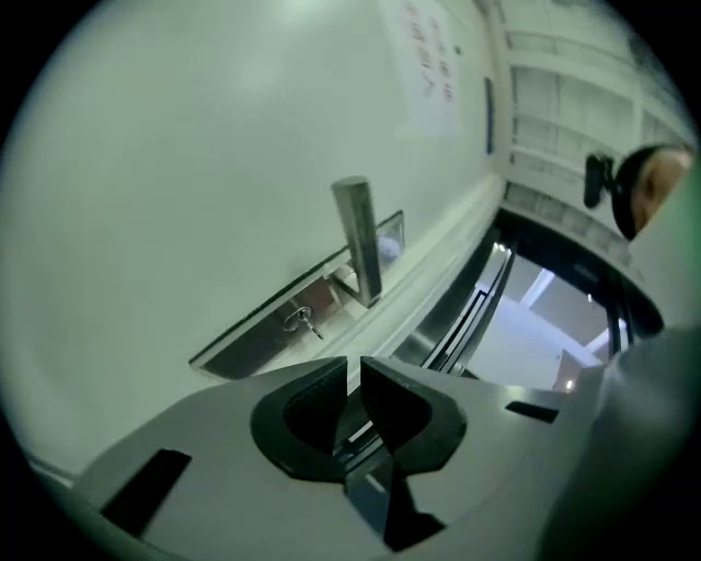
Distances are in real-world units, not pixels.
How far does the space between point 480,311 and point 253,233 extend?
28.64 inches

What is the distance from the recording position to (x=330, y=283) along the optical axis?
0.192 m

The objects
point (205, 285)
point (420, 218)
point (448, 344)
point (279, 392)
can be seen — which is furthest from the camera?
point (448, 344)

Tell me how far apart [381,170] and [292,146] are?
0.364 feet

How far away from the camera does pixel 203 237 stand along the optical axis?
9.8 cm

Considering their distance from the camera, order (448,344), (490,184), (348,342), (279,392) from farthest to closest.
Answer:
(490,184)
(448,344)
(348,342)
(279,392)

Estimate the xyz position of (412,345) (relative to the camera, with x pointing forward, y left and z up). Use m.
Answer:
(0.460, -0.181, -0.201)

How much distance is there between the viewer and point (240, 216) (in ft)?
0.364

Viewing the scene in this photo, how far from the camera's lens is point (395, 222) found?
234 millimetres

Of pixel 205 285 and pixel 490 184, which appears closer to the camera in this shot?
pixel 205 285

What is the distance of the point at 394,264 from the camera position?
281mm

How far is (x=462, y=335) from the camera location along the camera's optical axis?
19.43 inches

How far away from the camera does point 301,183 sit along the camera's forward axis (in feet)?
0.429

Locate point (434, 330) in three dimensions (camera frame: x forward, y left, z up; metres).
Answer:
(0.484, -0.263, -0.165)

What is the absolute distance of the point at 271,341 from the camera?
17.3 cm

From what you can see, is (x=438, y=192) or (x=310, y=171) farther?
(x=438, y=192)

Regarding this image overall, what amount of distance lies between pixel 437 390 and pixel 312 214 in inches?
6.46

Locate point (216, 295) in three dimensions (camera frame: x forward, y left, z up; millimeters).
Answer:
(122, 120, -15)

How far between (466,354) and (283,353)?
554 millimetres

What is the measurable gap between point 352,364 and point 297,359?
91mm

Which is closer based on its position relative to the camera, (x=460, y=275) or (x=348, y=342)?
(x=348, y=342)

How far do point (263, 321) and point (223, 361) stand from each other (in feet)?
0.215

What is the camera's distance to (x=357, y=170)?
15.8cm
